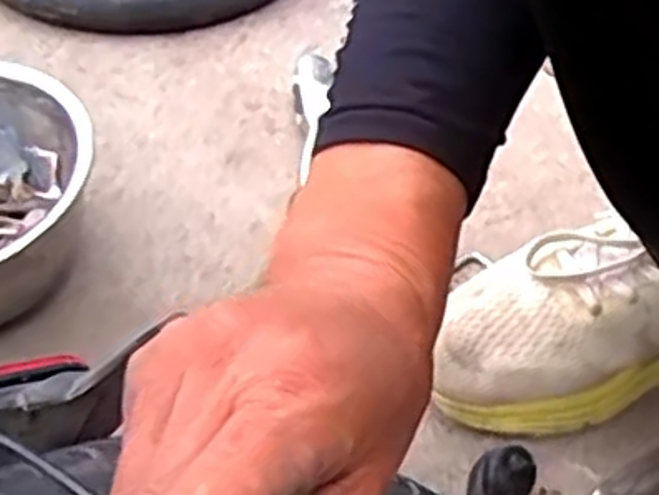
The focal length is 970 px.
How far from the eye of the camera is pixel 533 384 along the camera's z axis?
0.506 m

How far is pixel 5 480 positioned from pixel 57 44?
0.490 metres

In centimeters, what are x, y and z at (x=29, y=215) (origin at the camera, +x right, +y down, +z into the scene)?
(-18.5, -1.9, 60.0)

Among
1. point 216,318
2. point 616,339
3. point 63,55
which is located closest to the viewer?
point 216,318

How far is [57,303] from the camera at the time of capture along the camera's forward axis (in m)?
0.570

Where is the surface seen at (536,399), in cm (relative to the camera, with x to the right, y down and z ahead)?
(11.1, 8.2, 51.2)

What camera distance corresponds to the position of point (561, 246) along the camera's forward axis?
0.528 meters

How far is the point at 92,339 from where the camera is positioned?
1.805 feet

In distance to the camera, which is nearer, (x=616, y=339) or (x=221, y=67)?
(x=616, y=339)

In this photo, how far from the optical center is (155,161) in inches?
26.56

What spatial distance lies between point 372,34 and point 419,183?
6.4 centimetres

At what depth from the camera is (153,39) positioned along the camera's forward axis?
77.2 centimetres

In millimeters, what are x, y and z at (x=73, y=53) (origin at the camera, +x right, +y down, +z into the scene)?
(-195, -146, 755)

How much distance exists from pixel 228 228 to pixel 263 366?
1.333 feet

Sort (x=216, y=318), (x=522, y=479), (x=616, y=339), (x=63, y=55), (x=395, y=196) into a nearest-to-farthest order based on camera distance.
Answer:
(x=216, y=318) < (x=395, y=196) < (x=522, y=479) < (x=616, y=339) < (x=63, y=55)

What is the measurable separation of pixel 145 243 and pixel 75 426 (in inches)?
8.55

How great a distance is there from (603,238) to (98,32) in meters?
0.443

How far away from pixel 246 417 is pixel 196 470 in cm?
1.7

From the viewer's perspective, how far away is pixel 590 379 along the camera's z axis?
19.97 inches

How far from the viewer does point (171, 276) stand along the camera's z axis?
591 mm

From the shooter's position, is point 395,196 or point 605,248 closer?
point 395,196

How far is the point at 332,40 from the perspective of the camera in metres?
0.783

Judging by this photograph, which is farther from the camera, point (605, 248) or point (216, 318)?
point (605, 248)
